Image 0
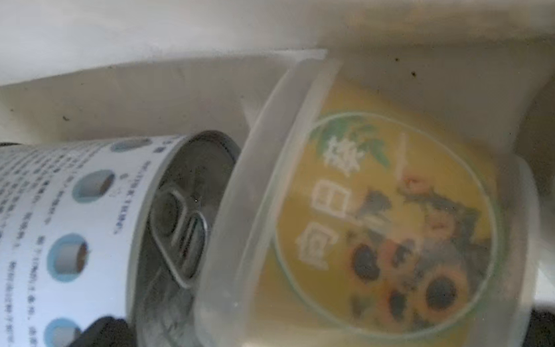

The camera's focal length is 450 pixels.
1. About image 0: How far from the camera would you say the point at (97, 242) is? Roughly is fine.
About 109 millimetres.
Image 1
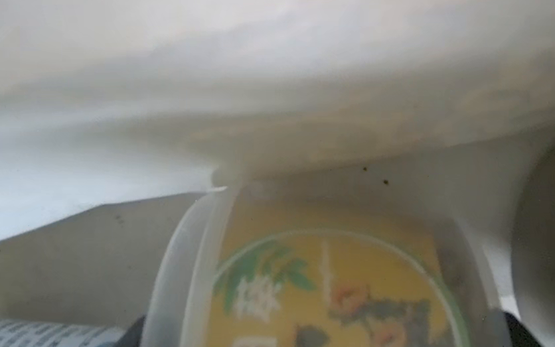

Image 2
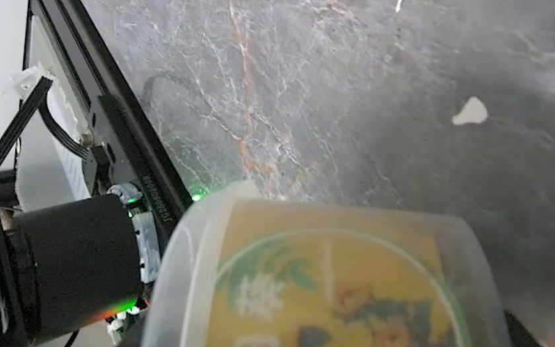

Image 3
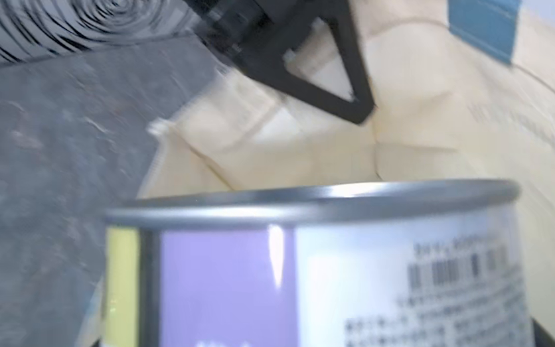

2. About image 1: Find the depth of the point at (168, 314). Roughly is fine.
That's 84 millimetres.
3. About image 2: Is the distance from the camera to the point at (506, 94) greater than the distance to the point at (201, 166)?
no
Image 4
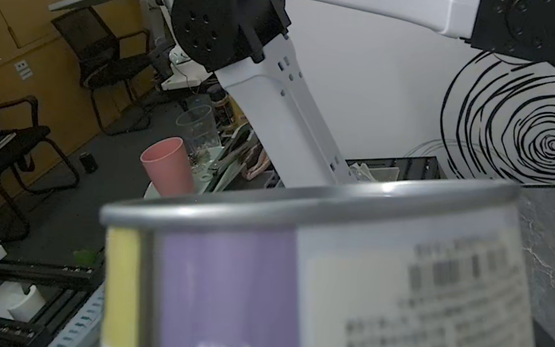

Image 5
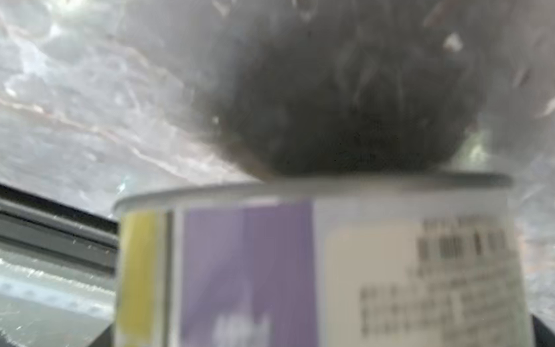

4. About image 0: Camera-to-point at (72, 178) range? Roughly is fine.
Close to 120 millimetres.
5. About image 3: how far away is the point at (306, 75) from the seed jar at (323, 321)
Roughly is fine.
I'd say 190 millimetres.
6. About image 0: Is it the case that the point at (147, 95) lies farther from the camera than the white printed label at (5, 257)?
yes
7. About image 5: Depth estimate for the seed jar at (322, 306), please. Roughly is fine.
Depth: 61 millimetres.
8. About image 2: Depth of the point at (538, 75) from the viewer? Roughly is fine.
Its depth is about 102 millimetres.
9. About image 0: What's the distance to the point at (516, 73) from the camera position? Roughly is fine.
Estimated at 137 millimetres.
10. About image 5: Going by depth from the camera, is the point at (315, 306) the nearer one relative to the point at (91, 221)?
yes
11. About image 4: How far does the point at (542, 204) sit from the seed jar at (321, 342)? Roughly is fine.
Straight line: 649 millimetres.
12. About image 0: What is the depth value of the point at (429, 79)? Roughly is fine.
Approximately 146 millimetres.
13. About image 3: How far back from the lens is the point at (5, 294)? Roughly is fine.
It's 392 millimetres away.
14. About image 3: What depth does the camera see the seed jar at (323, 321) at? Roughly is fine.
Maybe 59 millimetres.
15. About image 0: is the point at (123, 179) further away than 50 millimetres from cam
yes
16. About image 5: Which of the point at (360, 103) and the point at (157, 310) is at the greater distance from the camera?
It would be the point at (360, 103).
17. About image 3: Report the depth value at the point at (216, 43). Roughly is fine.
Maybe 211 millimetres.
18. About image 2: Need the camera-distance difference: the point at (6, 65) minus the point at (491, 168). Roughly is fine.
393 millimetres farther.
